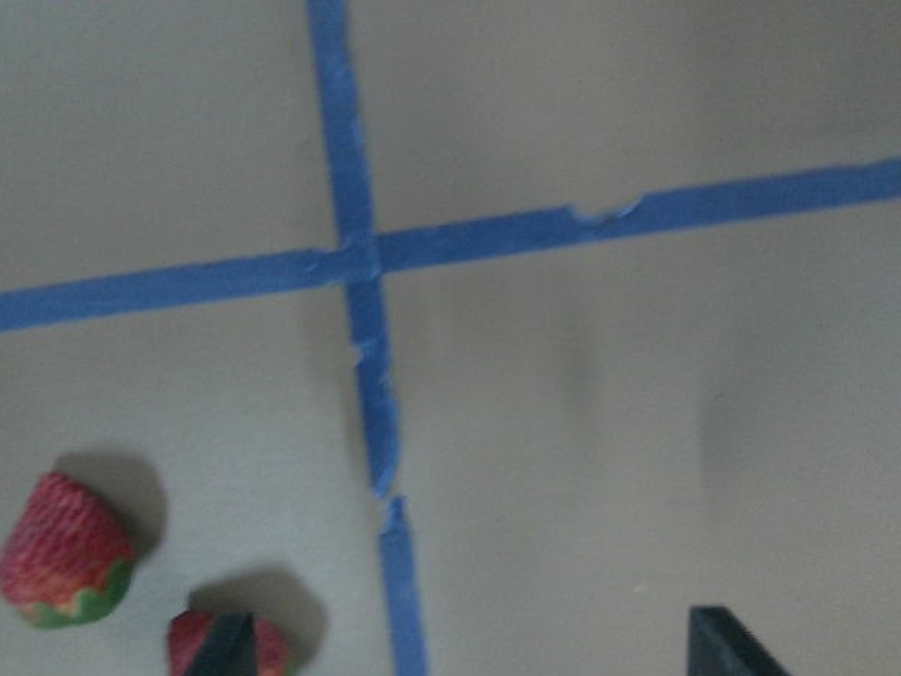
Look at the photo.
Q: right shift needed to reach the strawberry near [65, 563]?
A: Nope
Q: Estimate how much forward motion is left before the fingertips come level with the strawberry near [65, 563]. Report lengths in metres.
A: 0.010 metres
